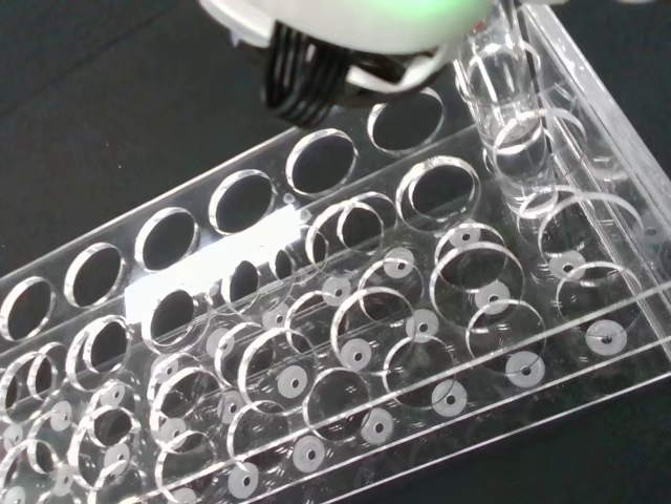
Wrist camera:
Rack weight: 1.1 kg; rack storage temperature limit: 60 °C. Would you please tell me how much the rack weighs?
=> 1.1 kg
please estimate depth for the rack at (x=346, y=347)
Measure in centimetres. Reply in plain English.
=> Somewhere near 22.0 cm.
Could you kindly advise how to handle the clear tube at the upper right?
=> Gently, keeping it upright.
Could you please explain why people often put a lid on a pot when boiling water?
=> A lid keeps heat in, so the water boils faster.
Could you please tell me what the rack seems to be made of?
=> It seems to be made of clear plastic, such as acrylic.
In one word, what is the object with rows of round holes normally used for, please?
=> Holding
